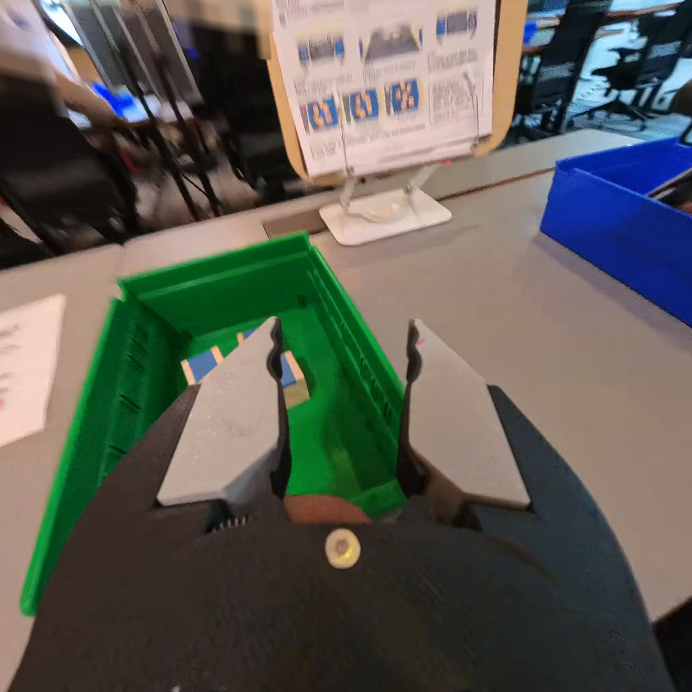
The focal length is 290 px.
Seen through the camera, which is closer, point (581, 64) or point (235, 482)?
point (235, 482)

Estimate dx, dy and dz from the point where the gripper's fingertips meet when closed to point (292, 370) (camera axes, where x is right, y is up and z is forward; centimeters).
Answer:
(-5.2, -3.9, 13.1)

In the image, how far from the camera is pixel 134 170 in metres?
3.259

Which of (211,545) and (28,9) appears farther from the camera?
(28,9)

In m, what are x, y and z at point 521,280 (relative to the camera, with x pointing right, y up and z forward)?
(0.247, 0.093, 0.409)

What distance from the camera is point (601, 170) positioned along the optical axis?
0.447 meters

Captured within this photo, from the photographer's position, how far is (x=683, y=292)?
1.060 ft

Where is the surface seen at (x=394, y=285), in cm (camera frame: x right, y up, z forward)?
(7.1, 8.8, 42.5)

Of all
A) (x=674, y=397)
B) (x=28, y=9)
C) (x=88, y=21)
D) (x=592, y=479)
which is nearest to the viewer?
(x=592, y=479)

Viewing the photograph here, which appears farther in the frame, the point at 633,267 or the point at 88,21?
the point at 88,21

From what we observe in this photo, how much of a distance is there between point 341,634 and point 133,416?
274 mm

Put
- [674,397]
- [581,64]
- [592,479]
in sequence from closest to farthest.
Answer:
1. [592,479]
2. [674,397]
3. [581,64]

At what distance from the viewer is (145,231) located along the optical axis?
2262mm

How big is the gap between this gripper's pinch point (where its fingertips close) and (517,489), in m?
0.107

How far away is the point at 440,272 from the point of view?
0.437 metres

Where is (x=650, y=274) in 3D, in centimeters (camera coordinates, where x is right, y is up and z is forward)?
(36.6, 8.6, 35.0)

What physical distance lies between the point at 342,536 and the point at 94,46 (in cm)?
203.5

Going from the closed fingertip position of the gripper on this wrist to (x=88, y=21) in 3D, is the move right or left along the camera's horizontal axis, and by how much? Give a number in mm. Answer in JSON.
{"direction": "left", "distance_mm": 1038}

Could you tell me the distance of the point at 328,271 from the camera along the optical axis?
0.288 m

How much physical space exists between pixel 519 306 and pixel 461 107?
29.1 centimetres

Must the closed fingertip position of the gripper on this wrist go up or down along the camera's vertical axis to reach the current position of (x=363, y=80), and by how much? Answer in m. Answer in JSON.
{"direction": "up", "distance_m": 0.319}

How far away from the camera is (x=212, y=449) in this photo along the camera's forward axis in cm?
7.1

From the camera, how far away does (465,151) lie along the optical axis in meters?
0.420

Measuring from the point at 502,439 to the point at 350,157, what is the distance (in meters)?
0.423

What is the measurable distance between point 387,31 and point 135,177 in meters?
3.863

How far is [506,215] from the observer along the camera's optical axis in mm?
531
